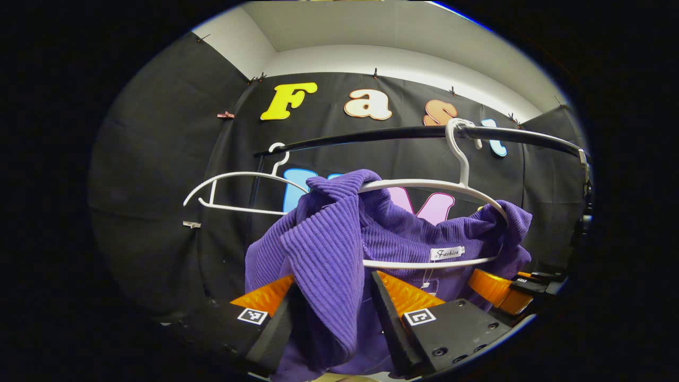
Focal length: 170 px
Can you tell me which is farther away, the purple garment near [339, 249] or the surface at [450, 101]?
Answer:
surface at [450, 101]
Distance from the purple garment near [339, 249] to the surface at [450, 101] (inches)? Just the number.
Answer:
41.8
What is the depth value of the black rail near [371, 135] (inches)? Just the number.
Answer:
8.9
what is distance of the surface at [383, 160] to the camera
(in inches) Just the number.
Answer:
26.8
